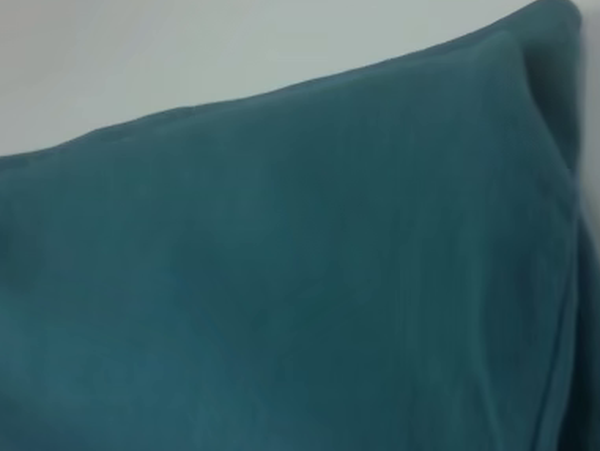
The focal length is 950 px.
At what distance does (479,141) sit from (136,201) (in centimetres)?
14.1

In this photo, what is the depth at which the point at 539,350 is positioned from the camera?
24.8 centimetres

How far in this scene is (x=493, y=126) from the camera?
296 millimetres

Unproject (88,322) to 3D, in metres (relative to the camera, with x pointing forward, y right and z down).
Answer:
(0.341, -0.076, 0.035)

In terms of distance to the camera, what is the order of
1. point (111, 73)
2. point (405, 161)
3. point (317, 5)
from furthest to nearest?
point (111, 73)
point (317, 5)
point (405, 161)

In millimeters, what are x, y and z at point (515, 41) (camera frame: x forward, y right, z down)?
(313, 70, -60)

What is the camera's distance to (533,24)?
1.042 ft

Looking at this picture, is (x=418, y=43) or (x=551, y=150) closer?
(x=551, y=150)

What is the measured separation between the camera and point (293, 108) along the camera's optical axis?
0.35 metres

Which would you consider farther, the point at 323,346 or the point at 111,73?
the point at 111,73

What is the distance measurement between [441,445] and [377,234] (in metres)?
0.07

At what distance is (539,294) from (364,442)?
0.202ft

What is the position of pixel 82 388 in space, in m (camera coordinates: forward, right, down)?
(0.322, -0.074, 0.055)

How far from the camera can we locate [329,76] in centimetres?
36.2

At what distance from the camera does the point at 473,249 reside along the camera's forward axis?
27.5 cm

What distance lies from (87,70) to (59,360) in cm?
17.7

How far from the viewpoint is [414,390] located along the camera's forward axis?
260mm

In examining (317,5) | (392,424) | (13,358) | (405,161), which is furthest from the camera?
(317,5)

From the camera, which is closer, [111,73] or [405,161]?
[405,161]

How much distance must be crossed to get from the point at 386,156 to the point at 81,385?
5.07 inches

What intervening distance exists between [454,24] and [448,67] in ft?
0.10

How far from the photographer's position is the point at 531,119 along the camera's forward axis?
11.52 inches

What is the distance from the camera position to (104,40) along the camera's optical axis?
0.47m
